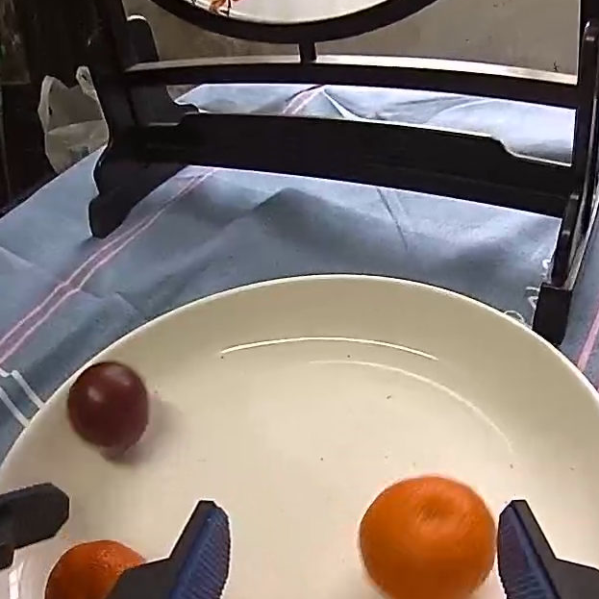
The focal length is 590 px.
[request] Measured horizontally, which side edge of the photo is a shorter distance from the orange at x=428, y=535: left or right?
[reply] right
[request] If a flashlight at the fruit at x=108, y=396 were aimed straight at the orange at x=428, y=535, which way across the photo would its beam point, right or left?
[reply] right
